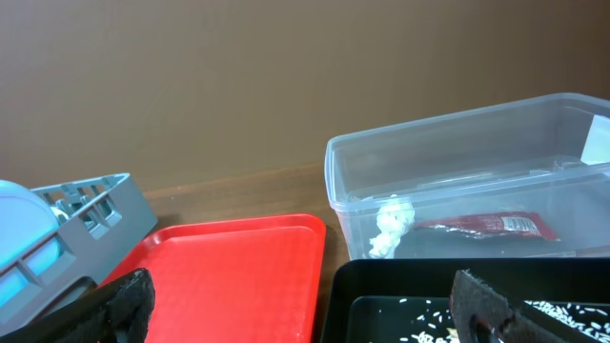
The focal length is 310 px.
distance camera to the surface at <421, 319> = 27 centimetres
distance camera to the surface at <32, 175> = 74 centimetres
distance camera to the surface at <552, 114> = 39 centimetres
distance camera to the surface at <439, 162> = 44 centimetres
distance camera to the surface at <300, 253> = 39 centimetres
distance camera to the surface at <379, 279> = 30 centimetres
